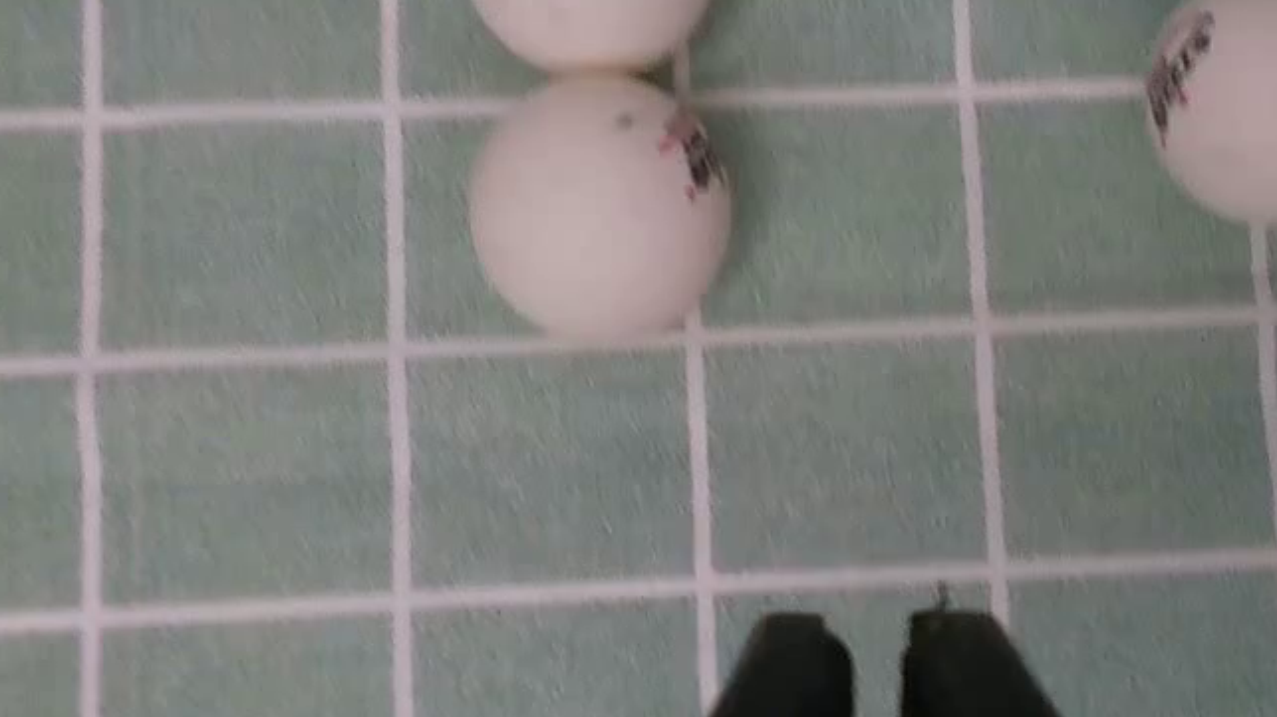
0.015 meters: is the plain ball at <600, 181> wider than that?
Yes.
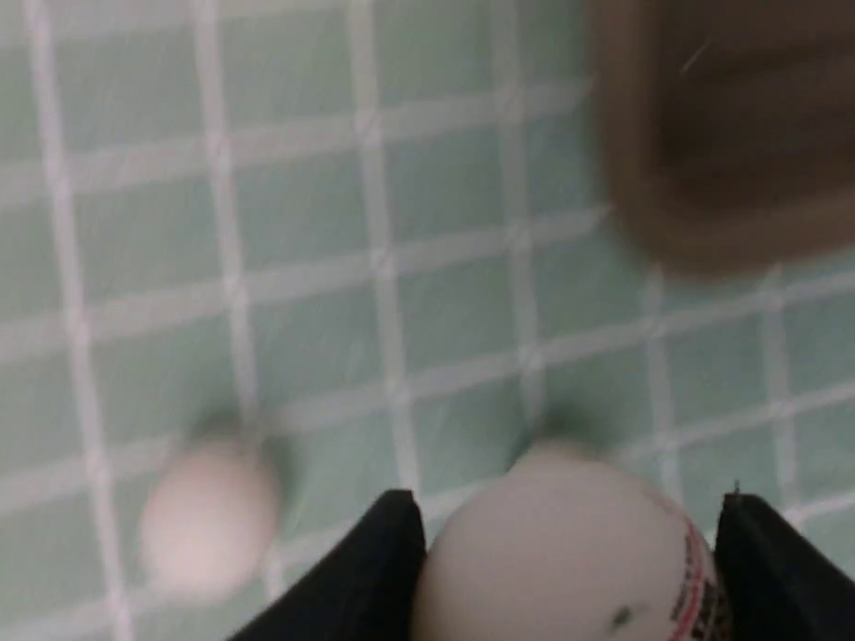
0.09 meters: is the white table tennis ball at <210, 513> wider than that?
No.
